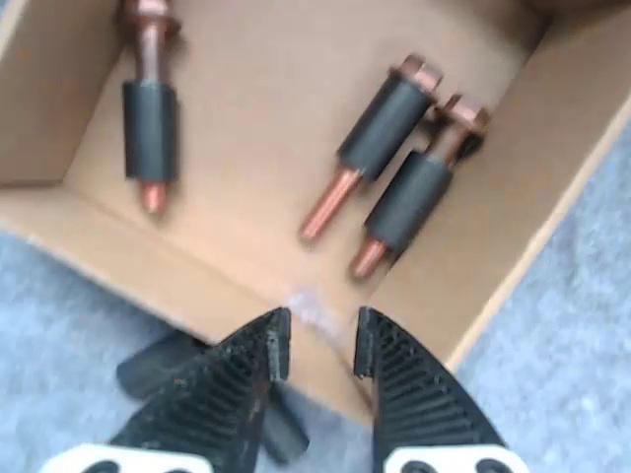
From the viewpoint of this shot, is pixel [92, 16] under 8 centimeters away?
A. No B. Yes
A.
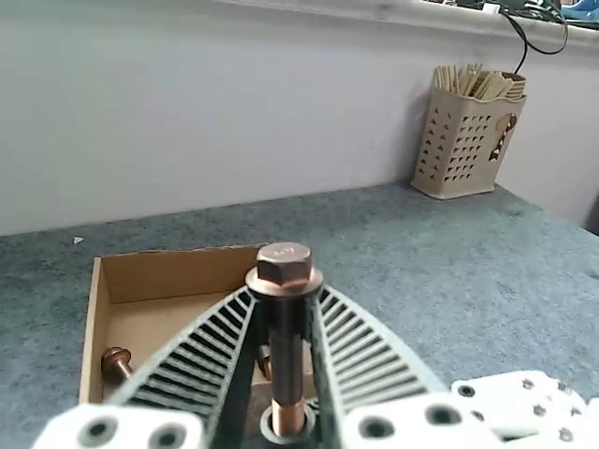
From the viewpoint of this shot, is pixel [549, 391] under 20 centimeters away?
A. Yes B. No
A.
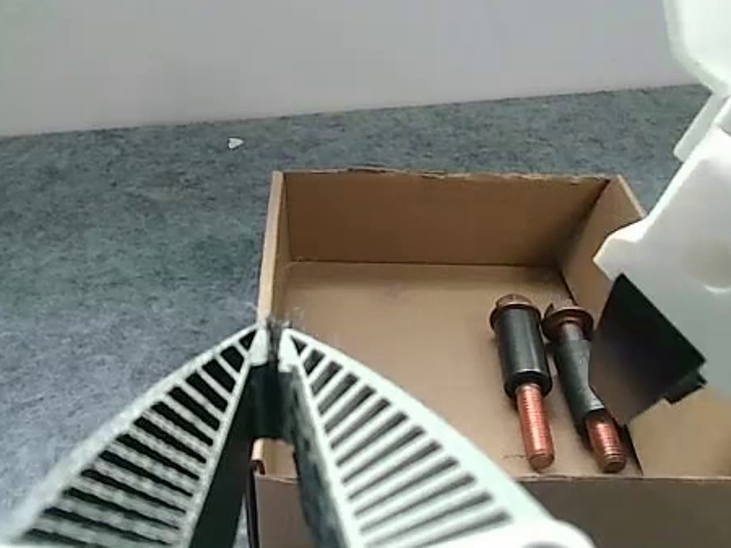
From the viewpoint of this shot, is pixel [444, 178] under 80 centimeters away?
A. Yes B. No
A.
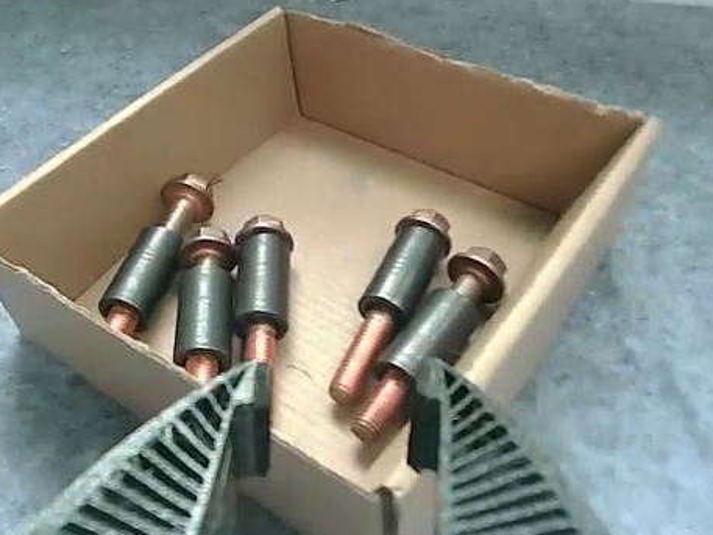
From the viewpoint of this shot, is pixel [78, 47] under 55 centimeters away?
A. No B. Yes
B.
